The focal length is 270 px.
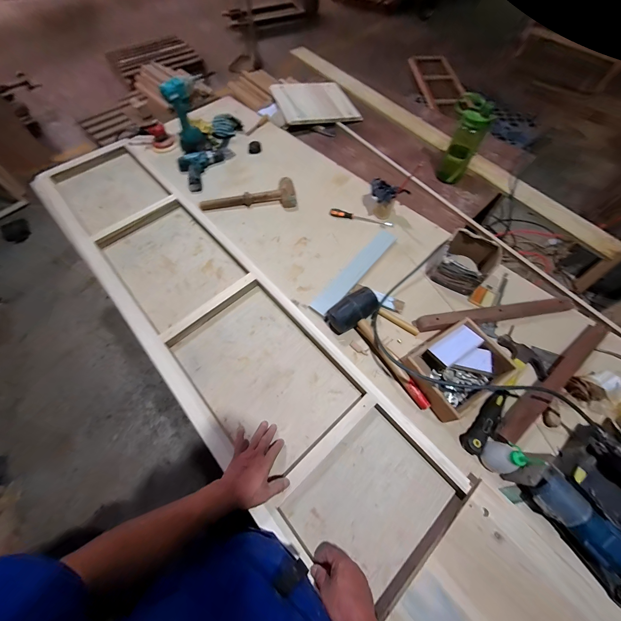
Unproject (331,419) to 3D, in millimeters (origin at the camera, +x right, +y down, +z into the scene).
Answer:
(52, 268, 655)

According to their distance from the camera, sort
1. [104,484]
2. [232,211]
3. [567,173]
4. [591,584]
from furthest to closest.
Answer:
[567,173]
[104,484]
[232,211]
[591,584]

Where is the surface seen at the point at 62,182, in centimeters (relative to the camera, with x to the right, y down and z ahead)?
(-96.4, -49.9, 103.4)

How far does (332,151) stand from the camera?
3.745 ft

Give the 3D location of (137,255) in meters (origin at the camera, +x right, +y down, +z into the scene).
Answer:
(-0.581, -0.185, 0.894)

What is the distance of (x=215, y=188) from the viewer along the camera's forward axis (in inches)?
41.14

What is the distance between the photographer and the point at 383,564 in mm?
534

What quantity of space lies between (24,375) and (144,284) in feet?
4.104

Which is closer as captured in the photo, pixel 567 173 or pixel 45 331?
pixel 45 331

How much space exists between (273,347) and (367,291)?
304 mm

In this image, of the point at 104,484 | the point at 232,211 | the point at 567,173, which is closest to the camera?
the point at 232,211

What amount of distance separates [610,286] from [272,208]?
1.912 metres

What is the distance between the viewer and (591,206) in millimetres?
1695

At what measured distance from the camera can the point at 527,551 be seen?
1.677ft

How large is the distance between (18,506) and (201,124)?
1.847m

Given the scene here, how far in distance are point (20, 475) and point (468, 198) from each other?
88.64 inches

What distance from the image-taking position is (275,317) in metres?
0.790

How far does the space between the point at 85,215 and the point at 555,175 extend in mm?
2822

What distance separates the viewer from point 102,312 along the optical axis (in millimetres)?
1637

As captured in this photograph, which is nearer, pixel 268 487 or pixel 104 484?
pixel 268 487

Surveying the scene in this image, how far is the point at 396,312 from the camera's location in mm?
776

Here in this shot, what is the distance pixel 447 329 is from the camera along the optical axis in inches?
27.34

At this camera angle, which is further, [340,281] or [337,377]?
[340,281]
